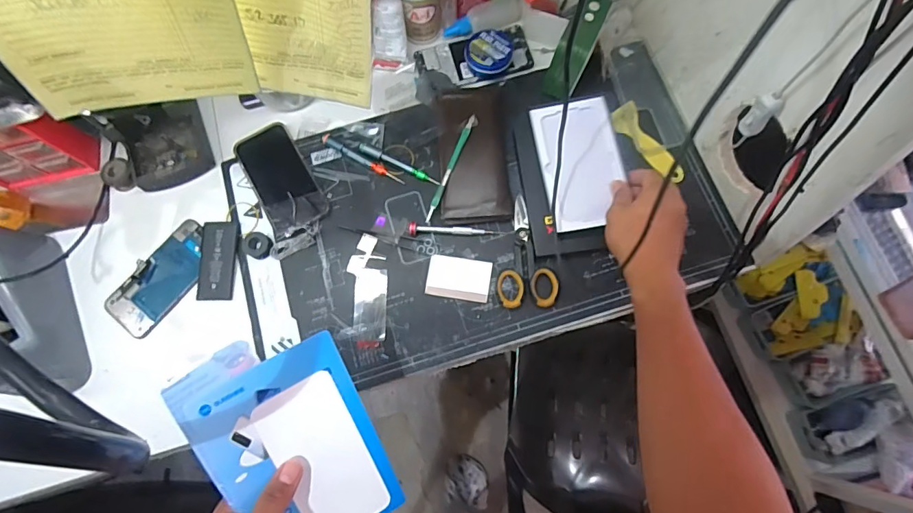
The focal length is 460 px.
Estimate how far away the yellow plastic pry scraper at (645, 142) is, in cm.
58.5
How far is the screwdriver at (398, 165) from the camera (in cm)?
58.4
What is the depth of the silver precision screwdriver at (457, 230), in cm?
55.7
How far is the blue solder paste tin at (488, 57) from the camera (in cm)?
60.8
